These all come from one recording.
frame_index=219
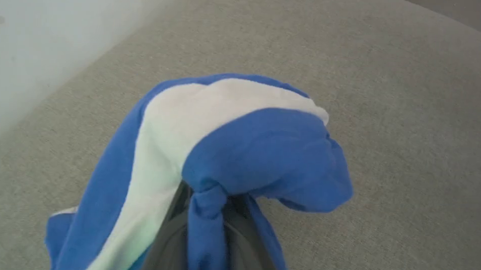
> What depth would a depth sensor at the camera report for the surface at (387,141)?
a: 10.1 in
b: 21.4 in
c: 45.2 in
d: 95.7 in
a
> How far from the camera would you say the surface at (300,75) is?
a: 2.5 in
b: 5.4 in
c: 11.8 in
c
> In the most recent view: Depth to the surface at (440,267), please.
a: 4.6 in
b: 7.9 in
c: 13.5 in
b
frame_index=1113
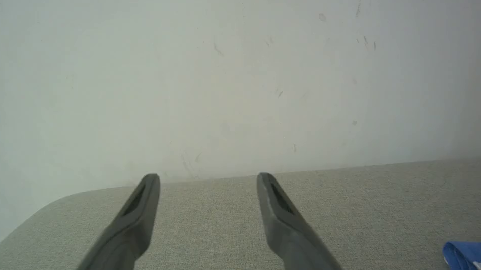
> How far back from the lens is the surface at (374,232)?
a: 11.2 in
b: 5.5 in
a
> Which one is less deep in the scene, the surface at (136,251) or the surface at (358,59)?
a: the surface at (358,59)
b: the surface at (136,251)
b
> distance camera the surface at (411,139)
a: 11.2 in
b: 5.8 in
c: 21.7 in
c
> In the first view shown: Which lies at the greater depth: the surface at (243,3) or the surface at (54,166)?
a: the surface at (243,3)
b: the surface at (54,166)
a
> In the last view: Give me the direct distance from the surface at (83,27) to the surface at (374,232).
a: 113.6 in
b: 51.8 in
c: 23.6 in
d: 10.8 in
c
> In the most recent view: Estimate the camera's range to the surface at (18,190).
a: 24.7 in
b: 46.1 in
a
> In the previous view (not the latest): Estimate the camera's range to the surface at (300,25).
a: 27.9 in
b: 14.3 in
b
